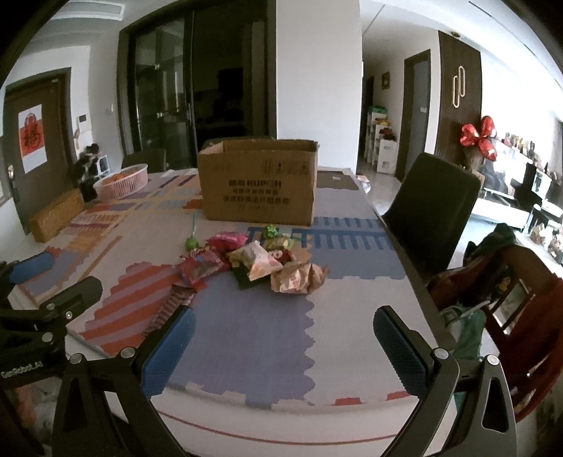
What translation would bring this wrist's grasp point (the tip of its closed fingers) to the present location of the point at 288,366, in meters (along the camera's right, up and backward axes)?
(0.003, -0.094, -0.073)

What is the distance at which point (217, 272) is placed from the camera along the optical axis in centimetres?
32.8

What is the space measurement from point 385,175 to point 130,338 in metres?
3.848

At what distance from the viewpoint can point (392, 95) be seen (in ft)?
9.472

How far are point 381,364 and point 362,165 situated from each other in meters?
4.093

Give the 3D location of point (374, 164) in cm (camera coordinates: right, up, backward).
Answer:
(164.8, 143.1, -357.0)

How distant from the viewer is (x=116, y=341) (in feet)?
0.665

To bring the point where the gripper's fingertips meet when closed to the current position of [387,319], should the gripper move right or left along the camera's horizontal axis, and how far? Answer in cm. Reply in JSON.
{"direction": "right", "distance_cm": 4.7}

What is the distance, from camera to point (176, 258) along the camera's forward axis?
35.5 cm

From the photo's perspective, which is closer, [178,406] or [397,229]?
[178,406]

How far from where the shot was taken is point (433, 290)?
37.1cm

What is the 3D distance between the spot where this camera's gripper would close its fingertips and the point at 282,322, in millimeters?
138

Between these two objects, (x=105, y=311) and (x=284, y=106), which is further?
(x=284, y=106)

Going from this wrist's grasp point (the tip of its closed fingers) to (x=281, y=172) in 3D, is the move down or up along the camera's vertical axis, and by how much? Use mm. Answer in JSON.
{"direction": "up", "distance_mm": 163}

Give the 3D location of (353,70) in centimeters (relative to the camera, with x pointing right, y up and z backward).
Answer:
(48.6, 120.2, -111.2)

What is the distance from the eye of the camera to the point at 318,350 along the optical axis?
219mm

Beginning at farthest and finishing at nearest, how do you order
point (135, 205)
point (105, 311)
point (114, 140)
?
point (114, 140), point (135, 205), point (105, 311)

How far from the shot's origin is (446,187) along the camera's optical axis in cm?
59.1

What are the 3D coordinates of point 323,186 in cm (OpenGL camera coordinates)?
(11.8, 16.9, -63.9)

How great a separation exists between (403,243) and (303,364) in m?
0.734

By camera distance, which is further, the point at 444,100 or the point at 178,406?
the point at 444,100

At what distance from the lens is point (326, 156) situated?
151.8 cm

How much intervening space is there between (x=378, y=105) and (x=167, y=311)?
4.915 meters

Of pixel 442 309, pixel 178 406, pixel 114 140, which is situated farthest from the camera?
pixel 114 140

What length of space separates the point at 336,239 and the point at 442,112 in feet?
8.363

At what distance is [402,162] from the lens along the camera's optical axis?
3112 mm

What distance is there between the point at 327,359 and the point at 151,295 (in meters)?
0.264
